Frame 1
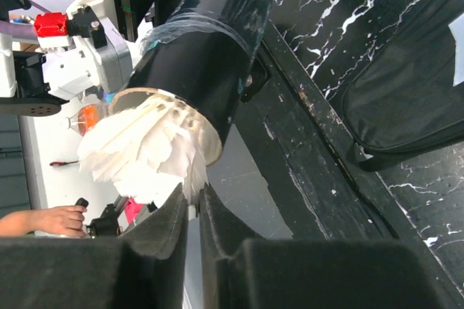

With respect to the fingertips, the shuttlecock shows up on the left side of the frame.
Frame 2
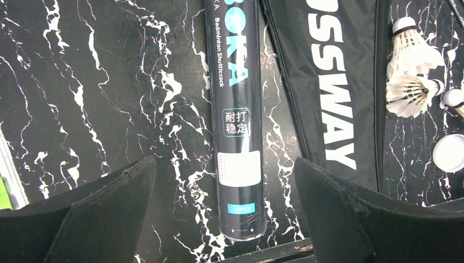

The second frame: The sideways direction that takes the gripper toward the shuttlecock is right.
